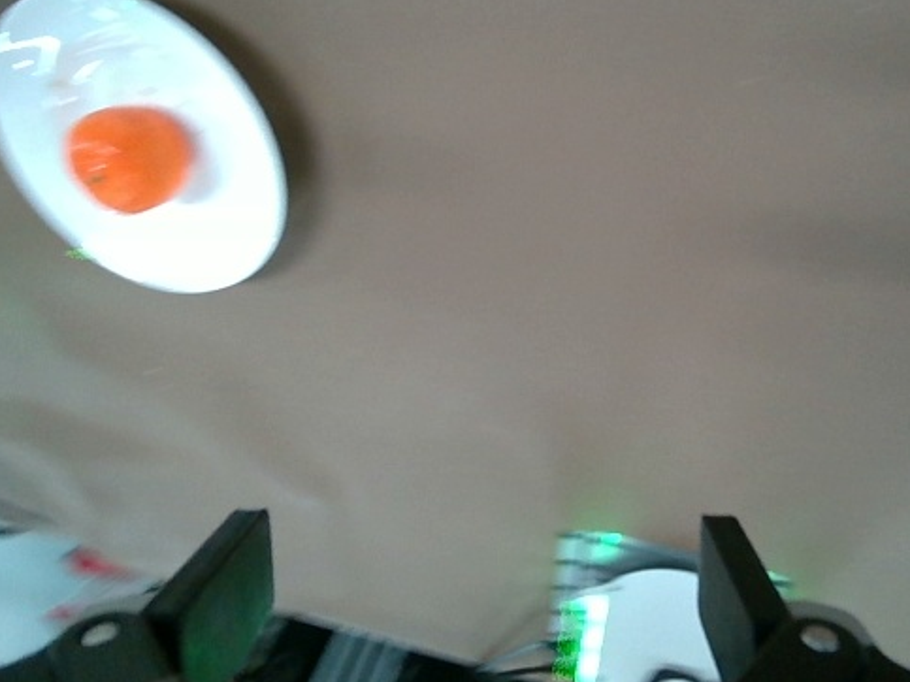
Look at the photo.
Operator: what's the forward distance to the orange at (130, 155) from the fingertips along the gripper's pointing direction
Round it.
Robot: Approximately 33 cm.
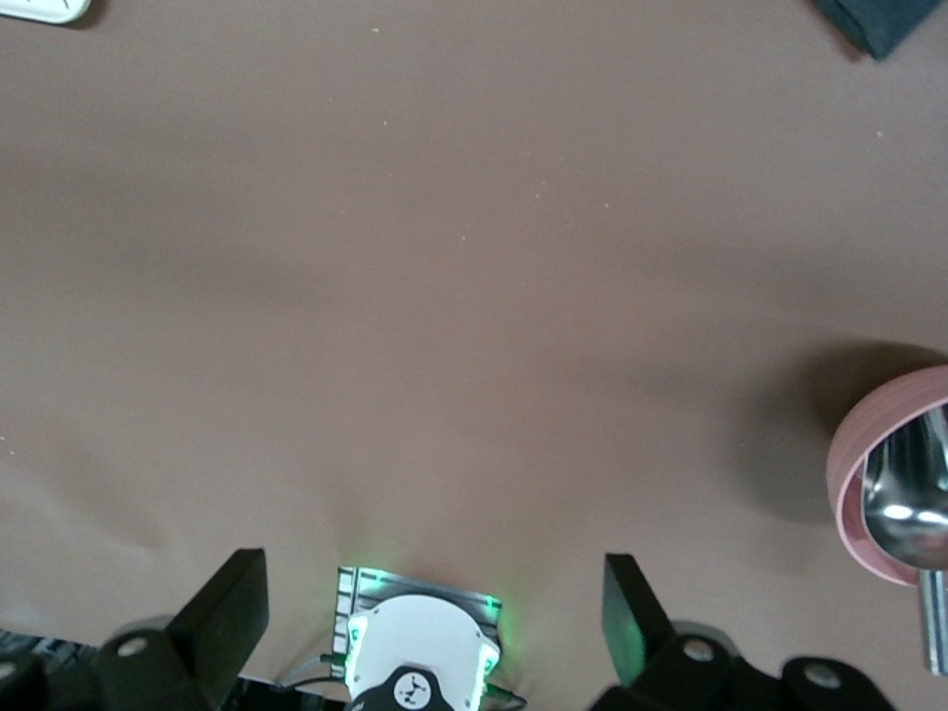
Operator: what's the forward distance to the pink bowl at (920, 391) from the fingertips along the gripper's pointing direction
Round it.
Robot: Approximately 25 cm.
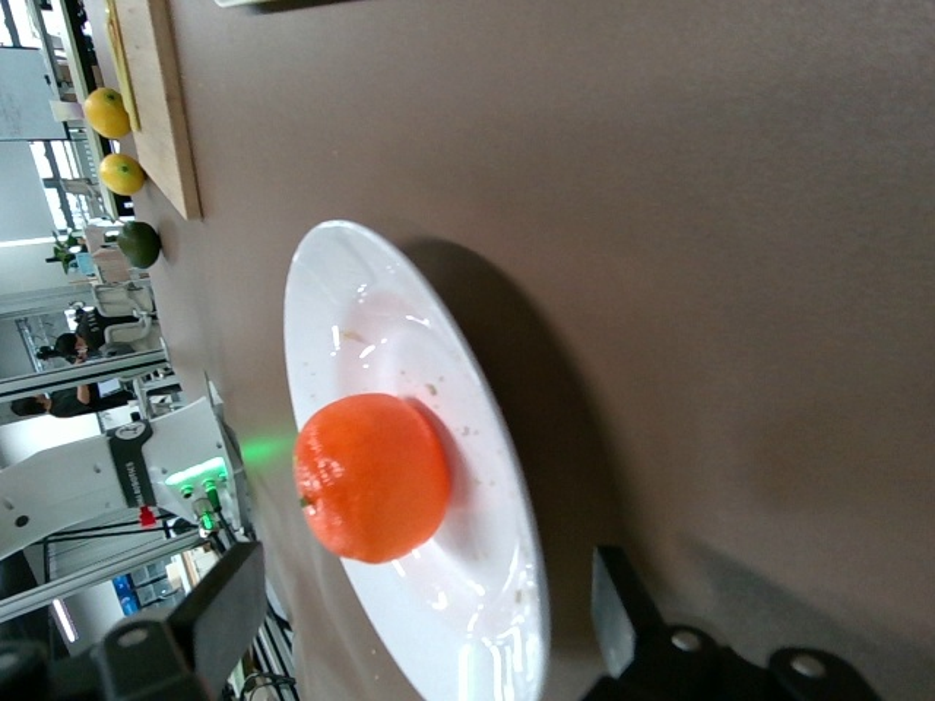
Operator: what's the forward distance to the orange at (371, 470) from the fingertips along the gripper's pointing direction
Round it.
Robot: Approximately 5 cm.
